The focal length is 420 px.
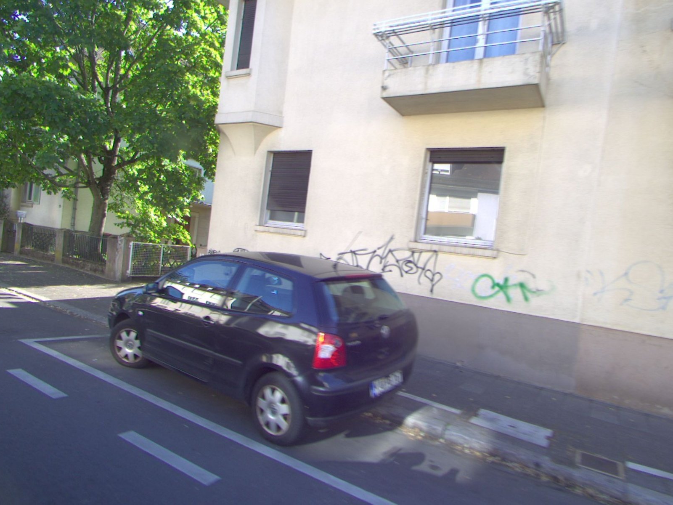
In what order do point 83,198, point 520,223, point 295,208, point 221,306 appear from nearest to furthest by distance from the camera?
point 221,306 < point 520,223 < point 295,208 < point 83,198

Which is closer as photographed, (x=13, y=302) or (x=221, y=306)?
(x=221, y=306)

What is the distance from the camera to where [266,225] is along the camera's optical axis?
8997 millimetres

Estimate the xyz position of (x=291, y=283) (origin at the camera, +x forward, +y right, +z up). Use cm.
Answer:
(360, -39, -25)

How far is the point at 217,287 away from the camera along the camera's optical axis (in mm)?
4681

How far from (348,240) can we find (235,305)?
3.93 metres

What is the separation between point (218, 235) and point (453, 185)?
6.34 meters

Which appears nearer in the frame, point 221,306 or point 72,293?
point 221,306

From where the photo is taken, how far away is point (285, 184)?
8.68m

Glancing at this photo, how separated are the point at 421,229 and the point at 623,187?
9.66 feet

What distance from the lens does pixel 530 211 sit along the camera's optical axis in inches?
233

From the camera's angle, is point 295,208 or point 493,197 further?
point 493,197

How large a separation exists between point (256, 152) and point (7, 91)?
180 inches

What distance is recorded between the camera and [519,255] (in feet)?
19.5

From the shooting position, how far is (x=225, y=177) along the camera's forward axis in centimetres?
952

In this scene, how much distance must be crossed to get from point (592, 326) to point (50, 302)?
9.49 m

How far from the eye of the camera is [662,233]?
505cm

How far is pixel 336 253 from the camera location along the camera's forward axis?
7.76 meters

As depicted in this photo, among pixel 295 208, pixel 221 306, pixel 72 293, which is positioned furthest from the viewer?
pixel 72 293

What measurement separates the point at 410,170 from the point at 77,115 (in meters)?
7.31

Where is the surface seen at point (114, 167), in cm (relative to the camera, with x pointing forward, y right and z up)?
(1324, -678, 249)

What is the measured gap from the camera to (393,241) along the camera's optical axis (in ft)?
23.4

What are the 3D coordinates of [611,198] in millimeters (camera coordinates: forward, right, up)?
(5367, 3687, 704)
